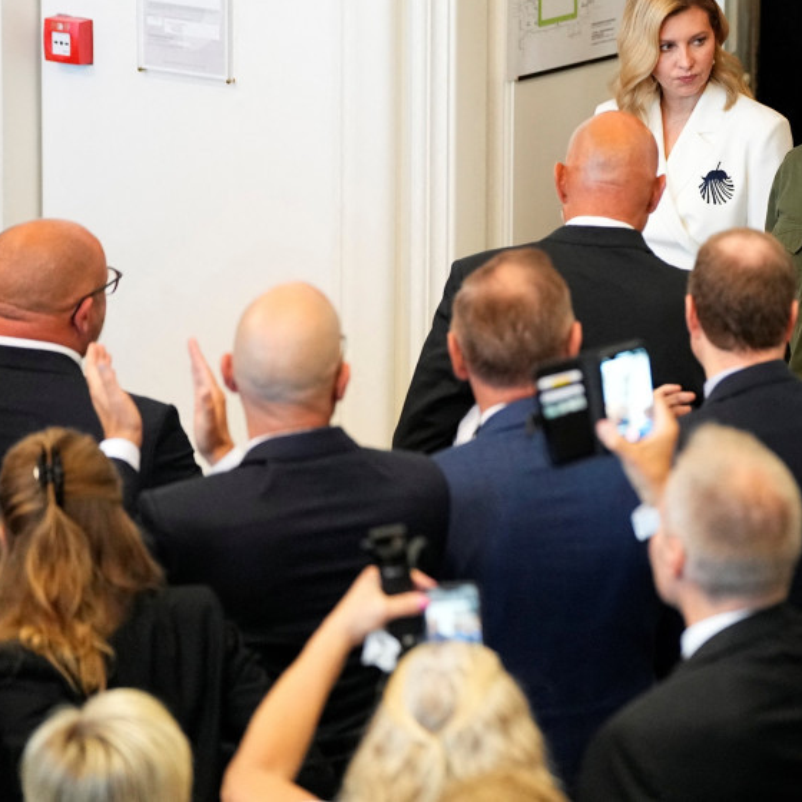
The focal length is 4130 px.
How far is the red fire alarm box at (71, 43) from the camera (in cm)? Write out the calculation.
Edge pixels: (68, 15), (68, 64)
Real size ≈ 13.8 cm
Size in the image = 64 - 15 = 49 px
Depth = focal length * real size / size in the image = 4130 * 13.8 / 49 = 1163.1 cm
